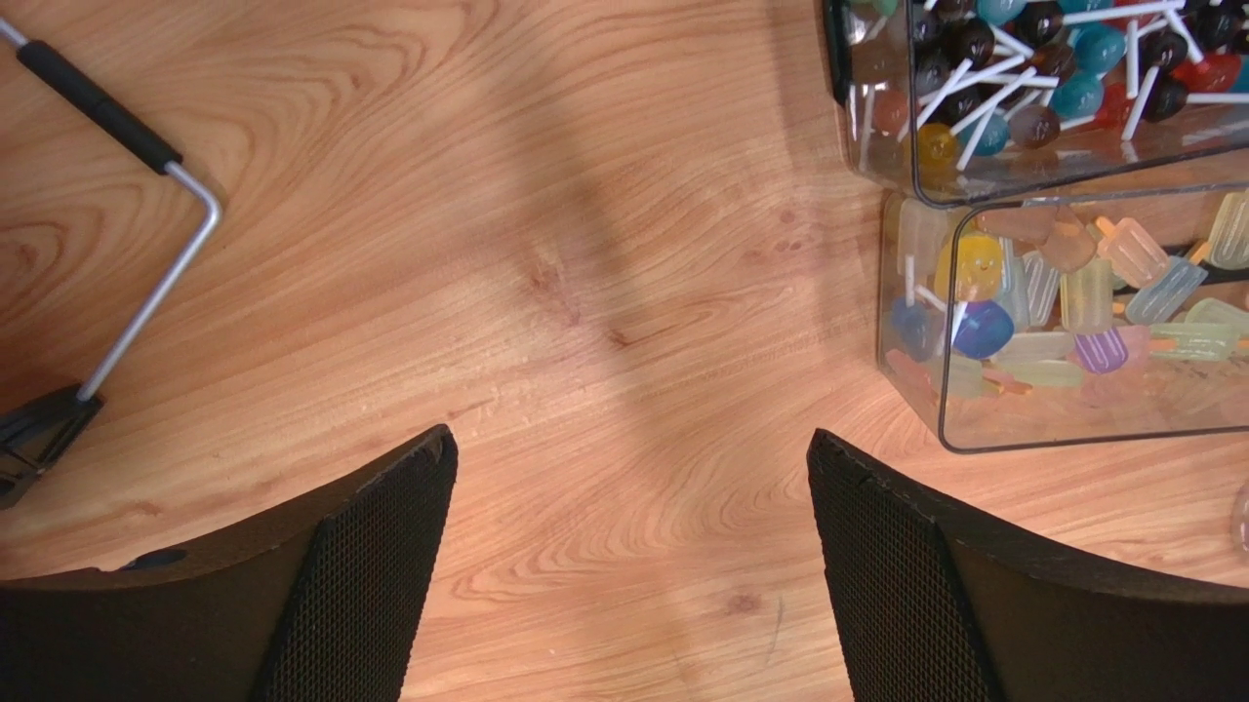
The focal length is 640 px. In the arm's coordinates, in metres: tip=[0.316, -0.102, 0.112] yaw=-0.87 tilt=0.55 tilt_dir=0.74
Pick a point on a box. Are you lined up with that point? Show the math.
Box: at (1086, 289)
Going straight down, the gripper lands at: (638, 321)
Offset right in the image ≈ 0.170 m
Offset up in the image ≈ 0.017 m
Image right, in the arm's axes = (cos(yaw), sin(yaw)) = (cos(-0.87), sin(-0.87)) = (0.645, -0.764)
Image up, in the arm's axes = (-sin(yaw), cos(yaw)) = (0.764, 0.645)
Move = offset right · image right + offset up · image up = 0.170 · (0.645, -0.764) + 0.017 · (0.764, 0.645) = (0.123, -0.119) m
New position = tip + move = (0.316, -0.102) + (0.123, -0.119) = (0.439, -0.221) m
Distance to move = √(0.123² + (-0.119)²) = 0.171 m
Lined up (within 0.02 m)? 0.171 ≥ 0.02, so no
